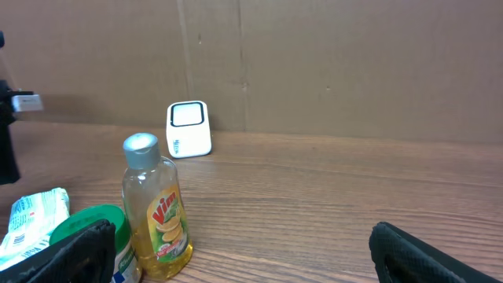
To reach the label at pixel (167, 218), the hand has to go left.
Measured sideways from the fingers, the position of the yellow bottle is 93 millimeters left.
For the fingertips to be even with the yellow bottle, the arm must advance 125 millimeters.
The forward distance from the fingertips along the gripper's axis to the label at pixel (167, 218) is 131 millimeters.
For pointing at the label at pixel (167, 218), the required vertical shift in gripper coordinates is down.
